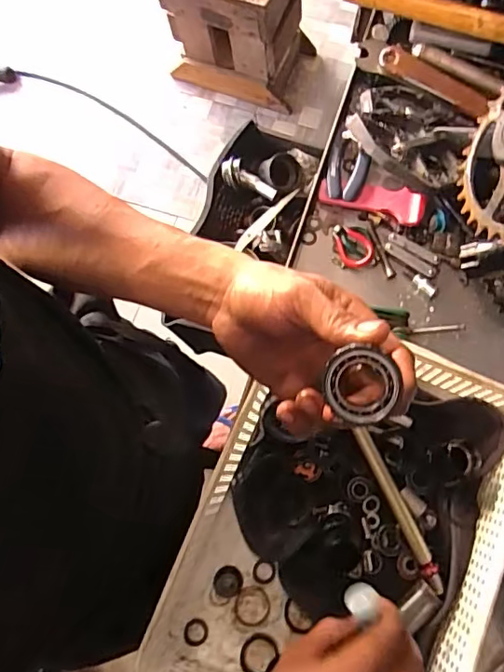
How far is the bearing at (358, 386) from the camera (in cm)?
29.0
